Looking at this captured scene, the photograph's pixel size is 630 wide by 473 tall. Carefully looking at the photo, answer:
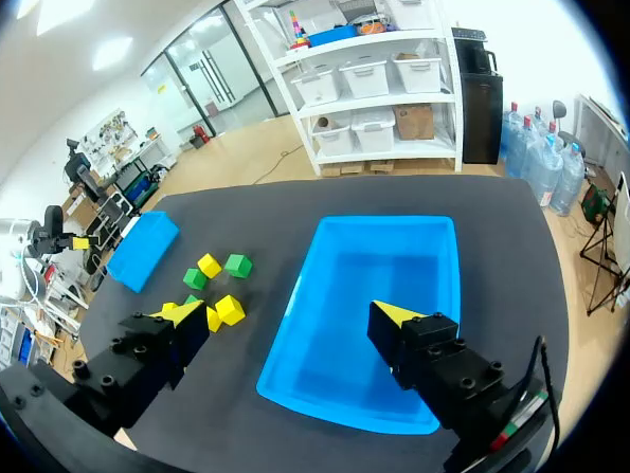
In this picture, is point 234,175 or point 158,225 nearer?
point 158,225

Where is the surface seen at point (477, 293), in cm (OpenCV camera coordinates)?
(21.2, 7.6, 22.8)

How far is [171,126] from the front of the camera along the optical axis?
390.7 centimetres

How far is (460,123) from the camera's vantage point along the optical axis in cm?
105.8

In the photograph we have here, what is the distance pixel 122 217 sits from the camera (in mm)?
2315

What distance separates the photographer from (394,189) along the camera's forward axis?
0.390 metres

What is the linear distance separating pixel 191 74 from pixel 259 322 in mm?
4602

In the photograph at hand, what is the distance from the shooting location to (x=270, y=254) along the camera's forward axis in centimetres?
38.9

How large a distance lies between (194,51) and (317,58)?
300.5cm

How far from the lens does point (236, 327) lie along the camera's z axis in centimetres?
31.0

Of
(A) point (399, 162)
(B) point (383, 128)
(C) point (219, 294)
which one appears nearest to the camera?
(C) point (219, 294)

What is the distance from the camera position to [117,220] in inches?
88.48

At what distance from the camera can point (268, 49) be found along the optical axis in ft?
3.459

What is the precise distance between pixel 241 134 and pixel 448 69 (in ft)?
10.627

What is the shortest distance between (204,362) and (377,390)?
10.06 inches

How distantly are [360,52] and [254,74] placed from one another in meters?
2.307

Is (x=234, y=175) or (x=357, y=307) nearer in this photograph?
(x=357, y=307)

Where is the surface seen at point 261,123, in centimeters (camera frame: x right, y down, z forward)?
(-90.3, -194.8, 342.0)

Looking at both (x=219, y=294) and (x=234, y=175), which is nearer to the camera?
(x=219, y=294)

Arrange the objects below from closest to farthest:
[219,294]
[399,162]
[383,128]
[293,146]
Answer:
[219,294] → [383,128] → [399,162] → [293,146]

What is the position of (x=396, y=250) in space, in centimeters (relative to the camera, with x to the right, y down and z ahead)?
(11.1, 1.9, 29.2)

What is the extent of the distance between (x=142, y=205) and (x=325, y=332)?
429.4 centimetres

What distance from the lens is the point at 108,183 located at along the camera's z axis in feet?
8.235
